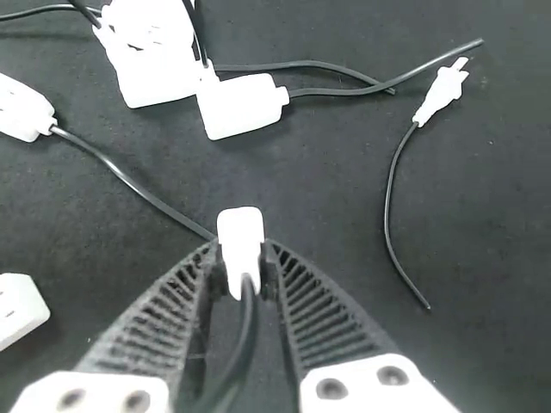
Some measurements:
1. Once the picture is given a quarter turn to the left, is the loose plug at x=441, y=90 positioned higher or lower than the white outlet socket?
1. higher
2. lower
1. higher
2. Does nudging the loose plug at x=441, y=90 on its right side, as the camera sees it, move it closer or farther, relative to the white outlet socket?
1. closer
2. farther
1. closer
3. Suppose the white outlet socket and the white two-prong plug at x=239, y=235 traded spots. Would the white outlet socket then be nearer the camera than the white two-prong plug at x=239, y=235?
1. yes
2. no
1. yes
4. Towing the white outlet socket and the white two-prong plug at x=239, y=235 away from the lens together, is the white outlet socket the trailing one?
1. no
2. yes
1. no
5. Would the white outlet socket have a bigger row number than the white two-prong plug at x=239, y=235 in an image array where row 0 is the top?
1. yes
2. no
2. no
